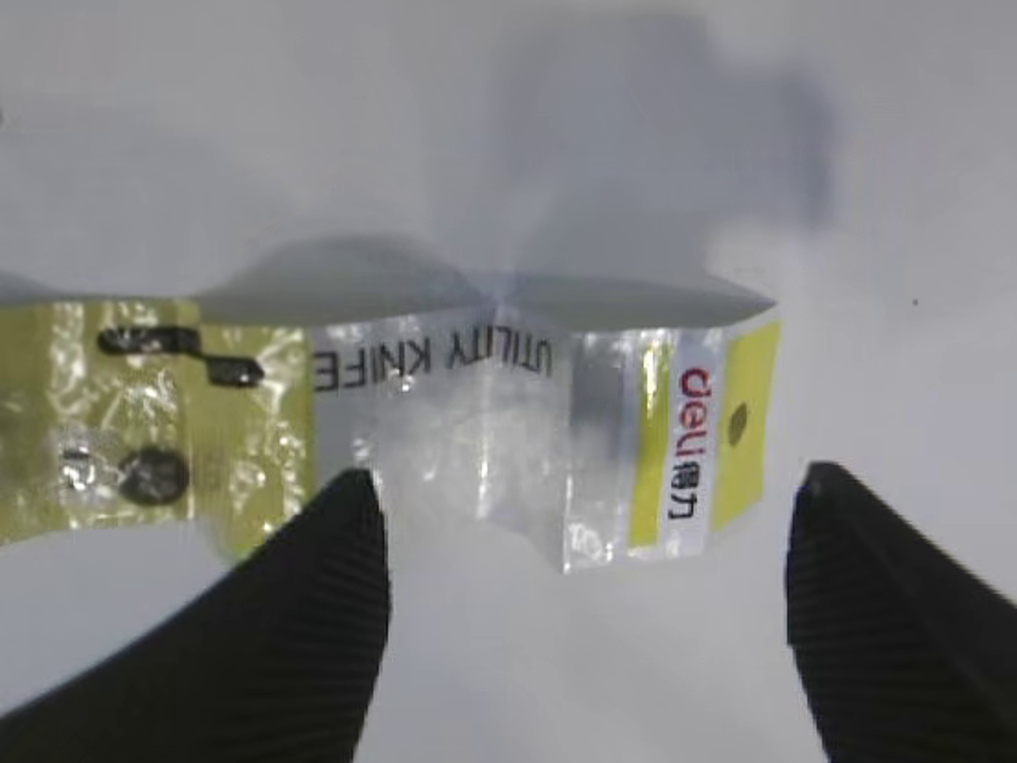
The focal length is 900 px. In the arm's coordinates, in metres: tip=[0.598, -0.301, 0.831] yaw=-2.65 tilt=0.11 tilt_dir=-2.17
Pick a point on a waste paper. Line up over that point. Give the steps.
Waste paper: at (442, 423)
Spot straight below the gripper: (568, 423)
Error right in the picture ≈ -0.020 m
Error up in the picture ≈ -0.005 m
Picture right, in the arm's axes = (cos(yaw), sin(yaw)) = (cos(-2.65), sin(-2.65)) = (-0.882, -0.472)
Picture up, in the arm's axes = (-sin(yaw), cos(yaw)) = (0.472, -0.882)
Move = error right × picture right + error up × picture up = -0.020 × (-0.882, -0.472) + (-0.005) × (0.472, -0.882) = (0.015, 0.014) m
Goal = tip + move = (0.598, -0.301) + (0.015, 0.014) = (0.613, -0.287) m
Length of the move = √(0.015² + 0.014²) = 0.021 m
Lined up before the move (within 0.02 m)? 0.021 ≥ 0.02, so no
